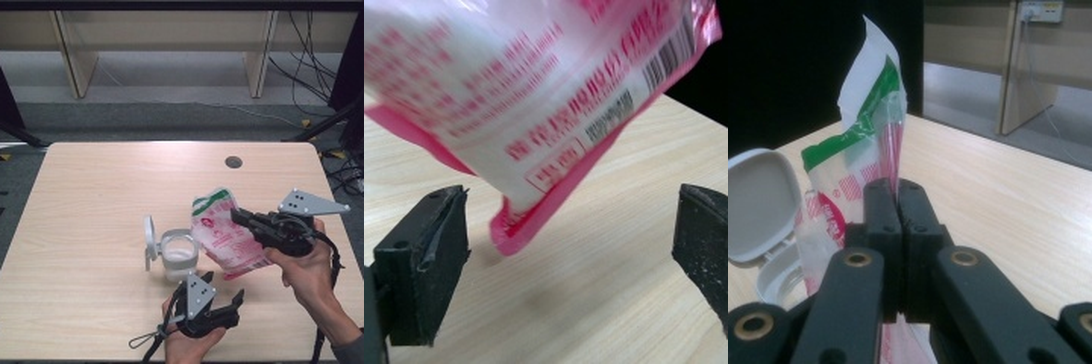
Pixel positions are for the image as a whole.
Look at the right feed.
what's the real distance the spot at 763,132 to the lid located at 746,205 Answer: About 2.6 feet.
what's the real distance the spot at 807,75 to the spot at 968,129 Answer: About 4.0 feet.
what's the real distance the spot at 1056,65 to the spot at 1001,125 Answer: About 1.3 feet.
what's the real distance the spot at 1074,126 to the spot at 915,25 Answer: About 3.8 feet.
